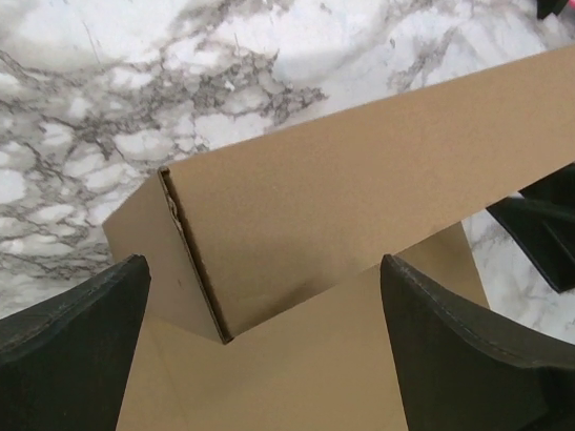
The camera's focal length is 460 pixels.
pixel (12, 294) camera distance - 0.273 meters.
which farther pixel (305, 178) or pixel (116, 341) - Pixel (305, 178).
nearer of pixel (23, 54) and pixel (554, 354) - Pixel (554, 354).
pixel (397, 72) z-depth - 0.442 meters.
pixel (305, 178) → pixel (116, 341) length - 0.083 meters.
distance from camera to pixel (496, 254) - 0.485 meters.
